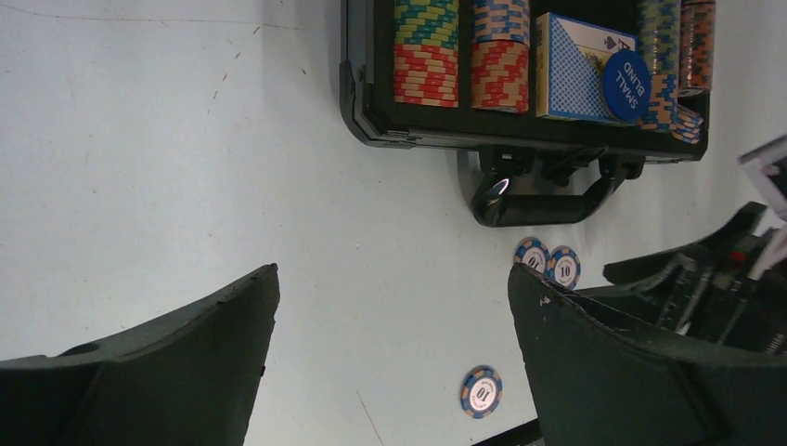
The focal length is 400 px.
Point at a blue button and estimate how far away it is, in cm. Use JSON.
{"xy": [626, 74], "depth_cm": 27.6}
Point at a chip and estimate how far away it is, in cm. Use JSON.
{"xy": [482, 386], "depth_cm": 31.9}
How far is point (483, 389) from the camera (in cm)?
31.9
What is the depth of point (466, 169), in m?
0.303
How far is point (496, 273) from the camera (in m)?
0.321
